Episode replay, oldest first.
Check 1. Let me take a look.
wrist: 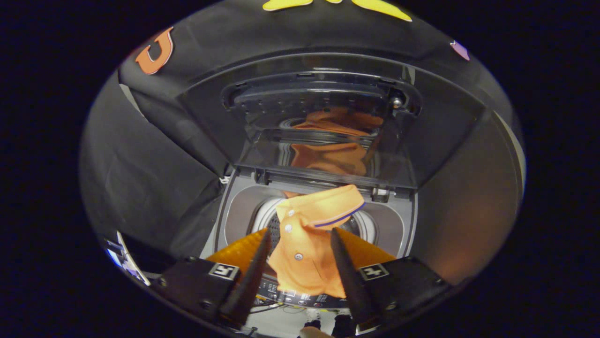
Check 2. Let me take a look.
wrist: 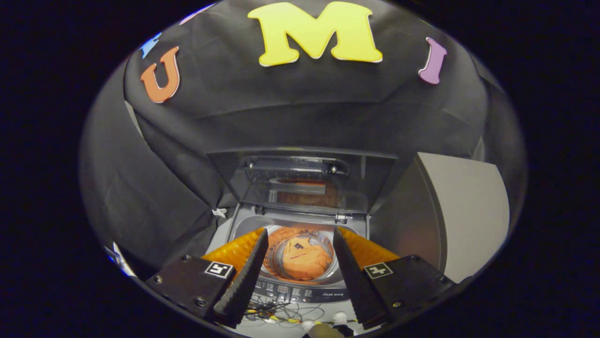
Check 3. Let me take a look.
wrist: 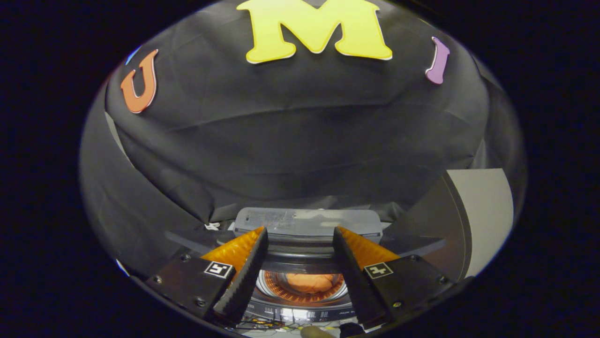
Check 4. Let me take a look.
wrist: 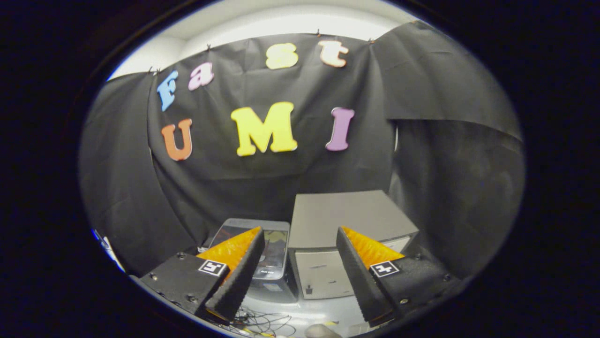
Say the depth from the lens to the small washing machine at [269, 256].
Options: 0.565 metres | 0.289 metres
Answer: 0.565 metres
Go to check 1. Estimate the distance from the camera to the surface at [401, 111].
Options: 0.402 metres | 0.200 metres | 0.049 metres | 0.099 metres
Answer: 0.099 metres
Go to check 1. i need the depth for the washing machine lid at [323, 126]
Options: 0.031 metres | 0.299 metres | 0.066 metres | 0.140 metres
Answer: 0.140 metres
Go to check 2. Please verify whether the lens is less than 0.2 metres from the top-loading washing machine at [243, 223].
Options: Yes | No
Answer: No
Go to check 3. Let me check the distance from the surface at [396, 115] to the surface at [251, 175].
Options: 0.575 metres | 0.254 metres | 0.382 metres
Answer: 0.575 metres
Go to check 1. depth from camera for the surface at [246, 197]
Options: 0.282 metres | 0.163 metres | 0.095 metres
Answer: 0.282 metres
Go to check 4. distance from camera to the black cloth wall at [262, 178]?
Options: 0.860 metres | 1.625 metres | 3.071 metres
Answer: 0.860 metres
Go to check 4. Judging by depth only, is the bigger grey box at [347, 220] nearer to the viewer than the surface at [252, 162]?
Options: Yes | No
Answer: Yes
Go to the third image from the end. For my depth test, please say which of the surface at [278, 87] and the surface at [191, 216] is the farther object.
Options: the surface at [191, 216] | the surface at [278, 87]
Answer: the surface at [191, 216]
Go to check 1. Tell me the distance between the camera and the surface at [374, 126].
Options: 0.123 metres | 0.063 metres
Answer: 0.123 metres
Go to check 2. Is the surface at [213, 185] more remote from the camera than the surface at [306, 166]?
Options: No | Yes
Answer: Yes
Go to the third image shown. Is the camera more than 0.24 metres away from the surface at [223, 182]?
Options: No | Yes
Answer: Yes
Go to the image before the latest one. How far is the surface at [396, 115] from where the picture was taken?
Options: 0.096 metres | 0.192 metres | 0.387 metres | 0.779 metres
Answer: 0.387 metres
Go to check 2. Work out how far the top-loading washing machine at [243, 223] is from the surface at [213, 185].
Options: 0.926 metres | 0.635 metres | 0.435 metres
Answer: 0.635 metres
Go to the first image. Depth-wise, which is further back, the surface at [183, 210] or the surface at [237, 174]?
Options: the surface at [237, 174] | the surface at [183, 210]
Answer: the surface at [183, 210]
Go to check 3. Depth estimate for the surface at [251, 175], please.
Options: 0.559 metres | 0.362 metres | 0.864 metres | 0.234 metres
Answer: 0.559 metres
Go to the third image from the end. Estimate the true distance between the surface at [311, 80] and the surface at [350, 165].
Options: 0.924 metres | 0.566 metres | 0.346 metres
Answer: 0.346 metres
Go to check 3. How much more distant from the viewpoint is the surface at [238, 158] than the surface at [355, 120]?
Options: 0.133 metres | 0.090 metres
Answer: 0.090 metres
